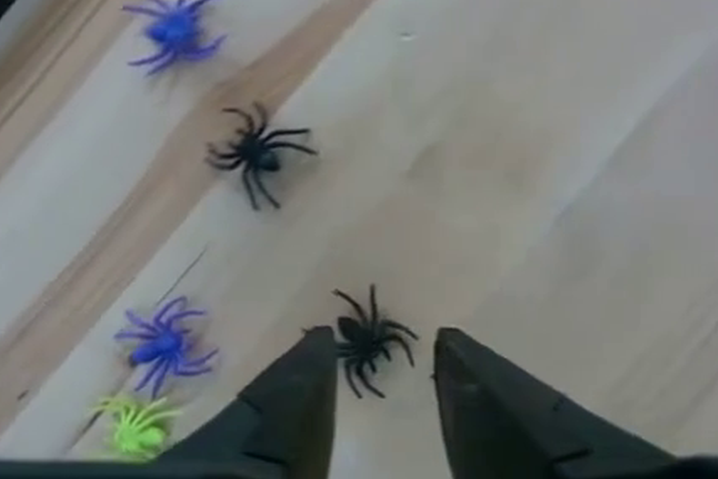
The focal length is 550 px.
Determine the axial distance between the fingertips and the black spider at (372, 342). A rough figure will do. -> Around 2 inches to go.
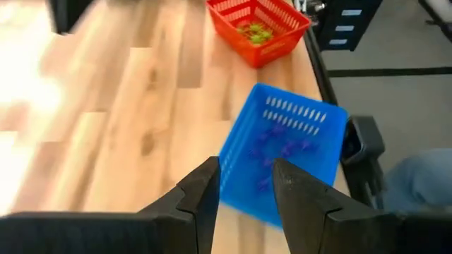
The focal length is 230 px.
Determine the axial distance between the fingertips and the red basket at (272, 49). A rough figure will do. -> Around 11 inches to go.
